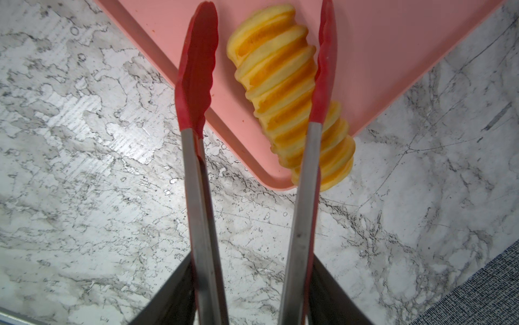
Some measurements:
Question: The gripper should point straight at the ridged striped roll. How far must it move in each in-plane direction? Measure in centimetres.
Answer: right by 1.5 cm / up by 9.0 cm

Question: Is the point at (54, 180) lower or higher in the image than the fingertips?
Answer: higher

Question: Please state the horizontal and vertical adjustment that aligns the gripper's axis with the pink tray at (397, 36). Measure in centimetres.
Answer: right by 14.1 cm / up by 10.5 cm

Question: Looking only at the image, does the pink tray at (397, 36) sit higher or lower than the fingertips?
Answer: higher

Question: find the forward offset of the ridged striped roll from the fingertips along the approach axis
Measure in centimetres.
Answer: 7.6 cm

